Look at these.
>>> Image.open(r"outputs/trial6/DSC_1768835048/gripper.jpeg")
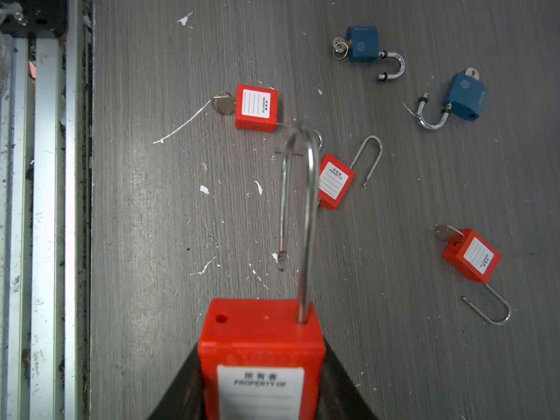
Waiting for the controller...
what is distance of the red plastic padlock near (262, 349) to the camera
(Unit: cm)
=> Roughly 6.9 centimetres from the viewpoint.
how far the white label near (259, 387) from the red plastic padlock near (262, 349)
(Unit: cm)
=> roughly 1.4 centimetres
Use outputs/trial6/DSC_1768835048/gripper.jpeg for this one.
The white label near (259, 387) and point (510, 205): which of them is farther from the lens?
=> It's point (510, 205).
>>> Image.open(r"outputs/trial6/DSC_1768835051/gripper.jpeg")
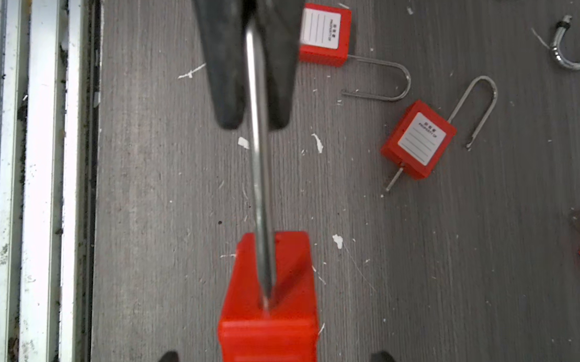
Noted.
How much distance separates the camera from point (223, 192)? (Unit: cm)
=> 28.0 centimetres or so.
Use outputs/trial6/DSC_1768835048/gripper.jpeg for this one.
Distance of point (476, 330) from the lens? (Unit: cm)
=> 29.6 centimetres or so.
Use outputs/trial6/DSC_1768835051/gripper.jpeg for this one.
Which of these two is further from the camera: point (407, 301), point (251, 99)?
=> Farther: point (407, 301)
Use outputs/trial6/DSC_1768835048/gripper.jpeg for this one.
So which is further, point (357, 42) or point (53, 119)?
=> Point (357, 42) is the farther one.
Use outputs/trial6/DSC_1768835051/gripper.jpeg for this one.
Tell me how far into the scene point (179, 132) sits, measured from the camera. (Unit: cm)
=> Estimated at 28.0 centimetres.
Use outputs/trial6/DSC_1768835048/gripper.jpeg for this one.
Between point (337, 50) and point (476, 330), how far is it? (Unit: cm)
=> It comes to 35.4 centimetres.
